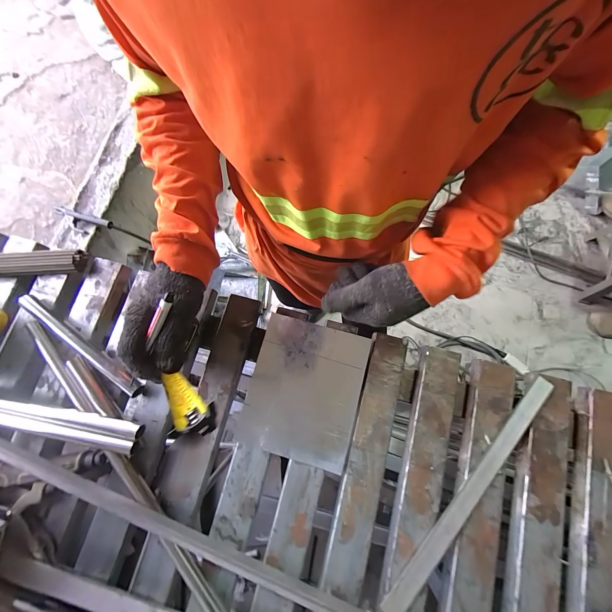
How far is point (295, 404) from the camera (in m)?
0.381
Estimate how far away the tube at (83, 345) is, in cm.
39.7
